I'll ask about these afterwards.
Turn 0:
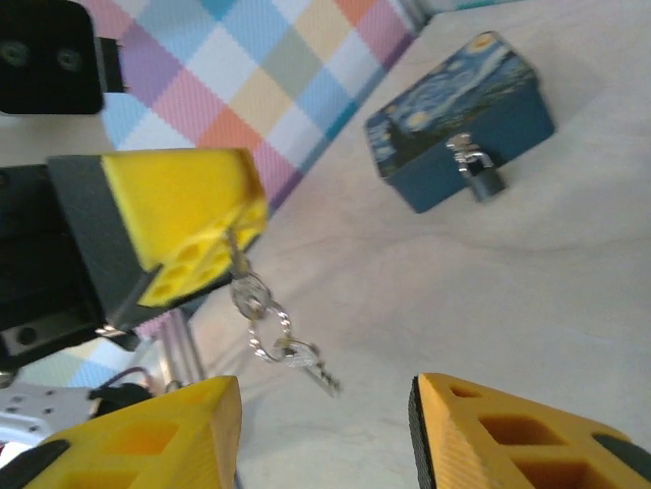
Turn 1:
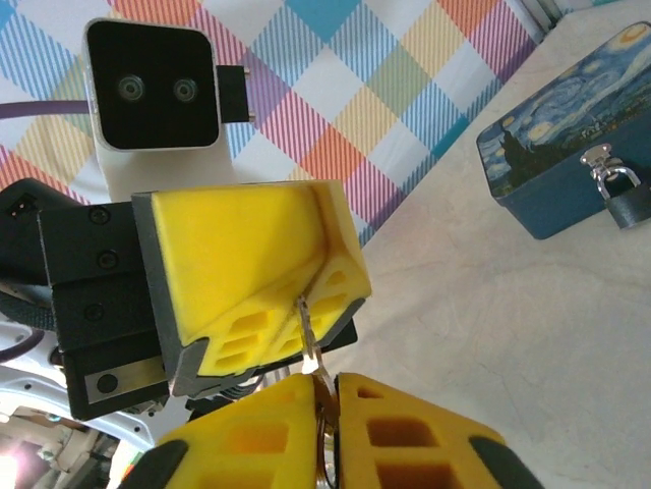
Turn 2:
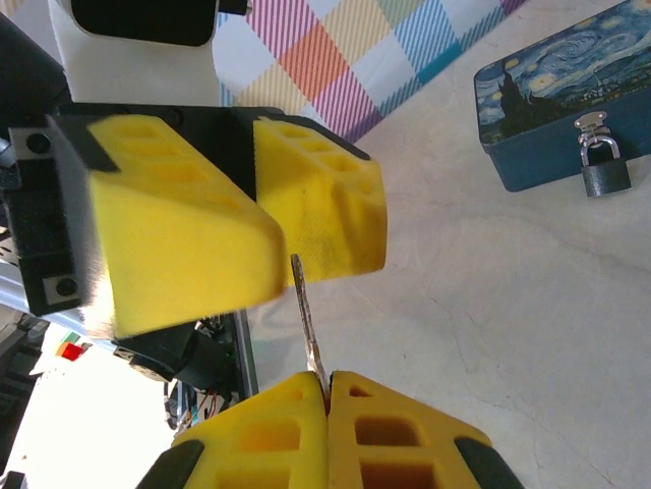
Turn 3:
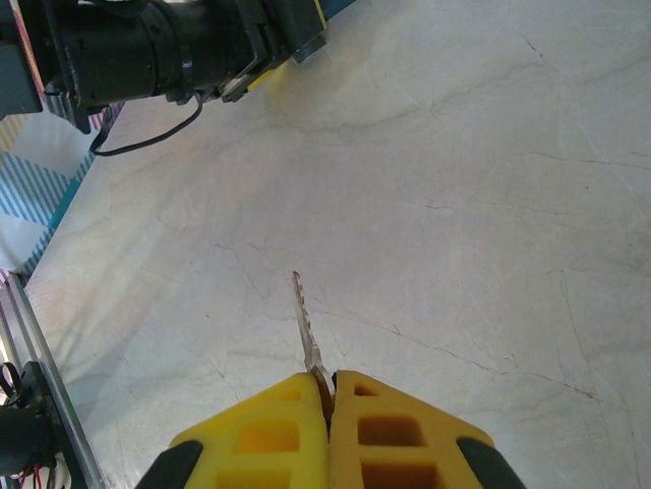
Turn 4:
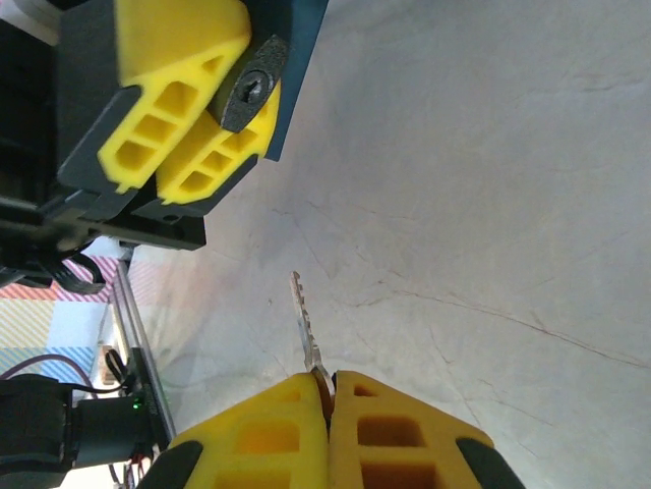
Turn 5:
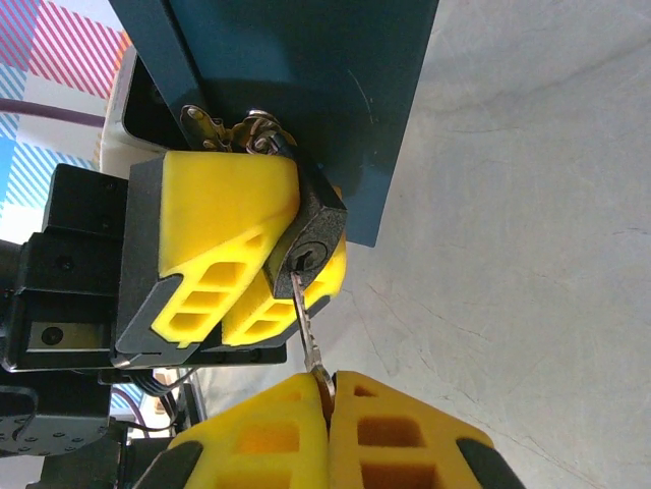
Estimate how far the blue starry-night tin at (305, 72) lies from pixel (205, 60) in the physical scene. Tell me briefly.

Estimated: 3cm.

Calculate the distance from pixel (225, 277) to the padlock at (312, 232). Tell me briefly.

Somewhere around 3cm.

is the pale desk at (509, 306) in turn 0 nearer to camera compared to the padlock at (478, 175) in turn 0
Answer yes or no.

yes

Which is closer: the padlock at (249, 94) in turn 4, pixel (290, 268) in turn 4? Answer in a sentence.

Pretty sure it's the padlock at (249, 94) in turn 4.

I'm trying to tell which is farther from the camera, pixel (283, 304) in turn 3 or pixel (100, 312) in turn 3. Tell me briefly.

Probably pixel (100, 312) in turn 3.

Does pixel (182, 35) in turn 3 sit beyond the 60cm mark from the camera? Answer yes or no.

no

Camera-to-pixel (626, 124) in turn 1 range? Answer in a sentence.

It's 31cm away.

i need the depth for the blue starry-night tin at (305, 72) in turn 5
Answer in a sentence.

The depth is 10cm.

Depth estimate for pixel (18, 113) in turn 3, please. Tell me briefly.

Approximately 22cm.

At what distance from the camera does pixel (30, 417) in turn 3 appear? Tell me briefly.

Somewhere near 40cm.

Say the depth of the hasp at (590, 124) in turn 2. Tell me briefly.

Depth: 33cm.

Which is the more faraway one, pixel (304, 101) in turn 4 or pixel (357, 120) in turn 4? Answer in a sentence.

It would be pixel (304, 101) in turn 4.

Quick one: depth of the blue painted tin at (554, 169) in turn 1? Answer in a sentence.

Its depth is about 34cm.

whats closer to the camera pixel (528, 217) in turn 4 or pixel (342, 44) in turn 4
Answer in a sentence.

Pixel (528, 217) in turn 4 is in front.

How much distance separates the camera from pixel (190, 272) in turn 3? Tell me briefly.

Roughly 37cm.

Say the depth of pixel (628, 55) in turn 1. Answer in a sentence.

I'd say 35cm.

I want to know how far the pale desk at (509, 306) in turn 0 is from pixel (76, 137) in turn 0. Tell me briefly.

Somewhere around 33cm.

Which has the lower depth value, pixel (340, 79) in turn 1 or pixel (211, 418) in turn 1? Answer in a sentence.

Pixel (211, 418) in turn 1 sits closer.

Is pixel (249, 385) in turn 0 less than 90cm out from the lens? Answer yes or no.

yes

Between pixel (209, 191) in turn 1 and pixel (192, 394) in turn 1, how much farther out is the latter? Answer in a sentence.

The gap is 3cm.

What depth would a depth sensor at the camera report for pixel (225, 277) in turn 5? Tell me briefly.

Close to 11cm.

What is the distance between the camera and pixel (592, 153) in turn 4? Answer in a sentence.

That's 13cm.

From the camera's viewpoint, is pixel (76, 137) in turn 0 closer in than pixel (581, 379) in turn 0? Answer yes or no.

yes

